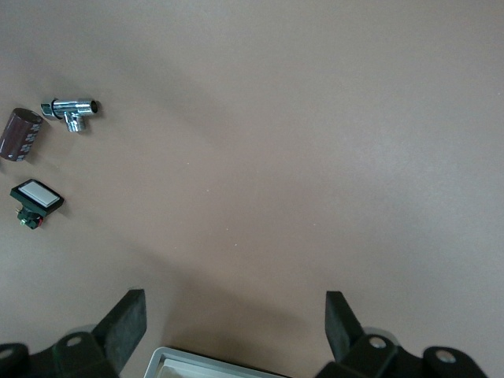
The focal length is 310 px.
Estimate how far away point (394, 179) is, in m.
0.375
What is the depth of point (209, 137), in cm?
37.2
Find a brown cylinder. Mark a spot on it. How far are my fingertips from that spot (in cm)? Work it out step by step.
Where the fingertips would meet: pixel (235, 307), depth ≈ 16.4 cm
Brown cylinder: pixel (24, 125), depth ≈ 35.7 cm
Forward = object depth − fingertip depth = 35.7 − 16.4 = 19.3 cm
Right of the fingertips ≈ -26.2 cm
Down from the fingertips ≈ -14.1 cm
Straight-line distance = √(forward² + right² + down²) = √(19.3² + (-26.2)² + (-14.1)²) = 35.5 cm
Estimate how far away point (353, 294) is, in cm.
43.6
